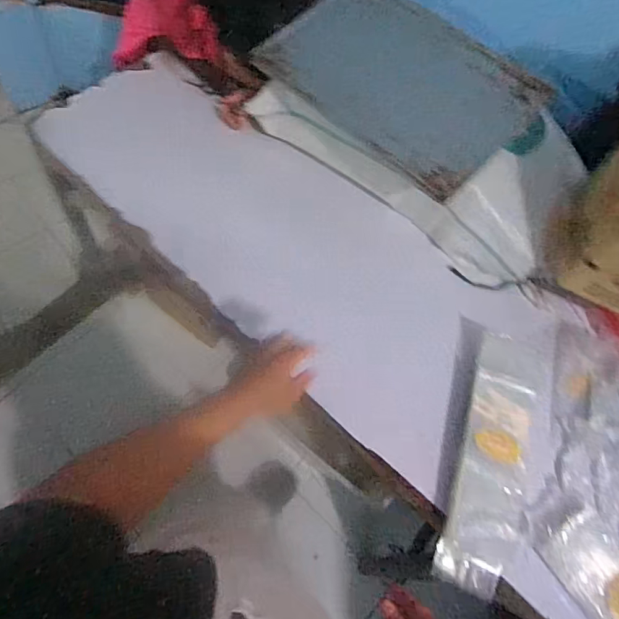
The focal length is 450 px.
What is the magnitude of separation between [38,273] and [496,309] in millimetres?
1574

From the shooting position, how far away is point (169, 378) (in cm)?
153.6

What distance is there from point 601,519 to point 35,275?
1779 millimetres

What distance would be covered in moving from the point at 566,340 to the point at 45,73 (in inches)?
74.96

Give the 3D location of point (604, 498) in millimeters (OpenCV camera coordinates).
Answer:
(440, 282, 758)

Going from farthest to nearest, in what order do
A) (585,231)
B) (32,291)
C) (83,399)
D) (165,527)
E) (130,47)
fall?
(32,291), (83,399), (130,47), (585,231), (165,527)

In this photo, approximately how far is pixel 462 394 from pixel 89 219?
3.597 ft

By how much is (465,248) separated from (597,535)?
1.582 ft

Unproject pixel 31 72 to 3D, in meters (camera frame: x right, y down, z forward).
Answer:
(-1.068, -0.913, 1.591)

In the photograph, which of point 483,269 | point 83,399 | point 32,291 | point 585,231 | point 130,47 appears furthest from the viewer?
point 32,291

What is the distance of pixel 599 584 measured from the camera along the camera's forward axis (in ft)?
2.256

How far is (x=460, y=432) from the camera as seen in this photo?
75.2 cm

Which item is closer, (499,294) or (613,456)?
(613,456)

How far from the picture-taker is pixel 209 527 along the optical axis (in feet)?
2.338

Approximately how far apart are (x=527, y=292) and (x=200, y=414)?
2.124ft

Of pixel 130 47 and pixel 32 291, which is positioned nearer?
pixel 130 47

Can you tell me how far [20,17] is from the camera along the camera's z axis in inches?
58.49

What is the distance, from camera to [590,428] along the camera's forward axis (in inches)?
31.61

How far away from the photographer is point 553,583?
0.698 metres

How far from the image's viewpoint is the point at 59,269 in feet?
5.397

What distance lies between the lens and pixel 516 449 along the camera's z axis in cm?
75.0

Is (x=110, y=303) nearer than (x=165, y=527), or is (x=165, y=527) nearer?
(x=165, y=527)

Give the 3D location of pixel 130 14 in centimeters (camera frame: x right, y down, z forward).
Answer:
(-43.6, -71.8, 102.5)
